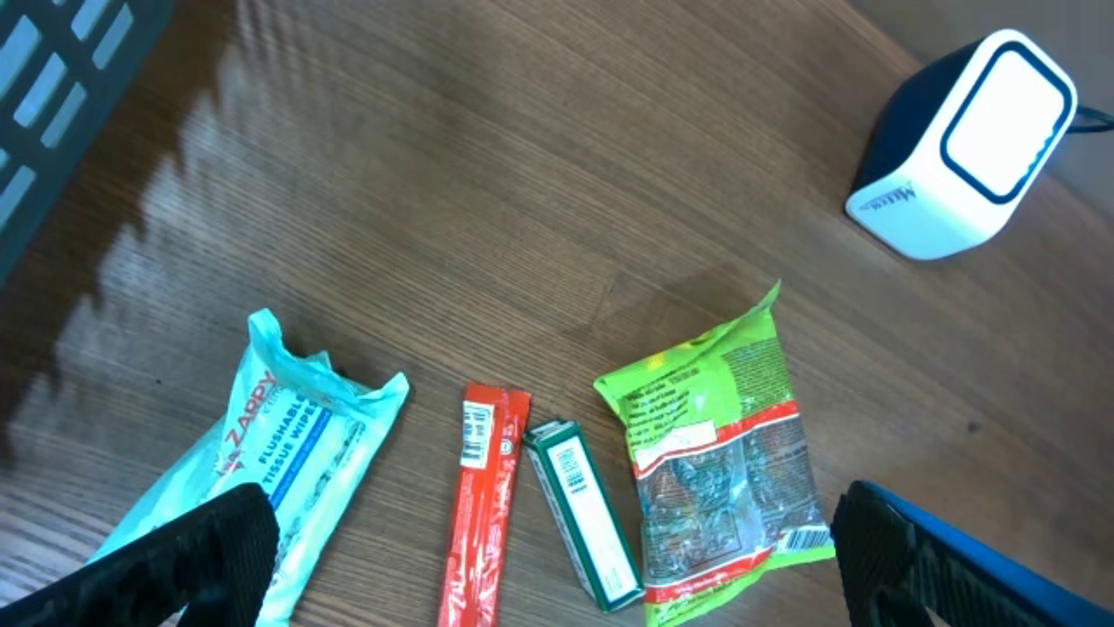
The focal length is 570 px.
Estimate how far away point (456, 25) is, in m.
0.319
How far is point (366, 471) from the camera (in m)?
0.280
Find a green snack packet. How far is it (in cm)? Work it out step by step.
Location: (702, 401)
Edges: (688, 341), (742, 590)
Span in the image = sqrt((742 - 688)**2 + (590 - 341)**2) = 255 px
Actual span ~ 14.2 cm
Depth = focal length * actual span / span in the image = 570 * 14.2 / 255 = 31.7 cm
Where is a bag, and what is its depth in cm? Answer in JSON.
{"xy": [296, 438], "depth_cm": 24.1}
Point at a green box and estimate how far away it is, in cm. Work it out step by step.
Location: (563, 462)
Edges: (559, 525), (609, 505)
Span in the image = sqrt((609 - 559)**2 + (525 - 505)**2) = 54 px
Actual span ~ 2.7 cm
Depth = focal length * actual span / span in the image = 570 * 2.7 / 54 = 28.5 cm
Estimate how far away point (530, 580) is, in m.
0.301
